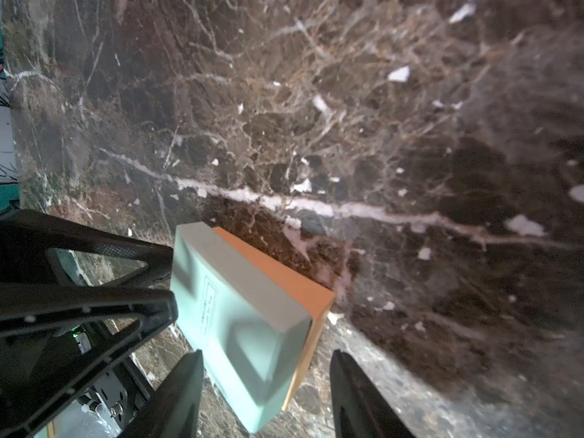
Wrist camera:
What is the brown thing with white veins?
A marble-patterned surface

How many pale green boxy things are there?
There is one.

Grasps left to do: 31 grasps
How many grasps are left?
31 grasps

How big is the pale mint-green lid at pixel (233, 322) along its longest side, in centimetres? No need to be exact.
9 cm or so.

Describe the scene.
A pale mint-green, box-like object with an orange part against its side sits on a dark brown, marble-patterned surface. Black gripper parts reach in from the left and bottom edges. Some blurry clutter shows at the far left.

